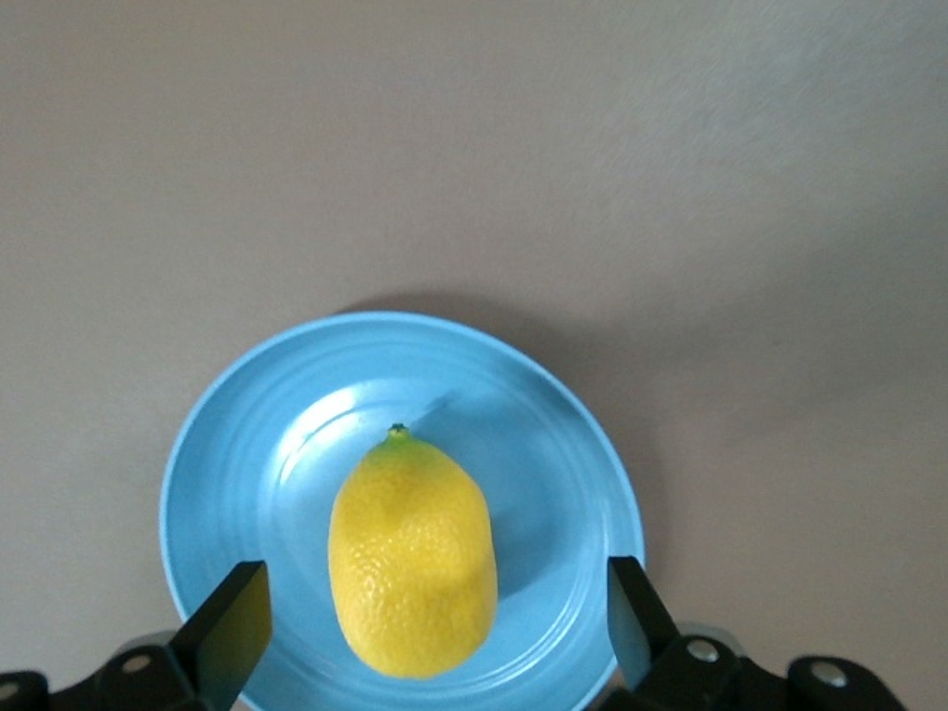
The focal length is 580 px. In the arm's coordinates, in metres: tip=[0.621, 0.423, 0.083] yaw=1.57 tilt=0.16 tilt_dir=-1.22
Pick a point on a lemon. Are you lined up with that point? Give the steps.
Lemon: pixel (412, 569)
Where the gripper would land: (460, 513)
Offset right in the picture ≈ -0.013 m
Offset up in the picture ≈ -0.012 m
Picture right, in the arm's axes = (cos(yaw), sin(yaw)) = (cos(1.57), sin(1.57)) = (0.001, 1.000)
Picture up, in the arm's axes = (-sin(yaw), cos(yaw)) = (-1.000, 0.001)
Move = offset right × picture right + offset up × picture up = -0.013 × (0.001, 1.000) + (-0.012) × (-1.000, 0.001) = (0.012, -0.013) m
New position = tip + move = (0.621, 0.423) + (0.012, -0.013) = (0.633, 0.410) m
Length of the move = √(0.012² + (-0.013)²) = 0.018 m
Lined up (within 0.02 m)? 0.018 < 0.02, so yes
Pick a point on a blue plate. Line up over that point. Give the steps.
Blue plate: pixel (271, 440)
Where the gripper would land: (460, 513)
Offset right in the picture ≈ -0.085 m
Offset up in the picture ≈ 0.014 m
Picture right, in the arm's axes = (cos(yaw), sin(yaw)) = (cos(1.57), sin(1.57)) = (0.001, 1.000)
Picture up, in the arm's axes = (-sin(yaw), cos(yaw)) = (-1.000, 0.001)
Move = offset right × picture right + offset up × picture up = -0.085 × (0.001, 1.000) + 0.014 × (-1.000, 0.001) = (-0.014, -0.085) m
New position = tip + move = (0.621, 0.423) + (-0.014, -0.085) = (0.607, 0.338) m
Length of the move = √((-0.014)² + (-0.085)²) = 0.086 m
Lined up to begin with (within 0.02 m)? 0.086 ≥ 0.02, so no
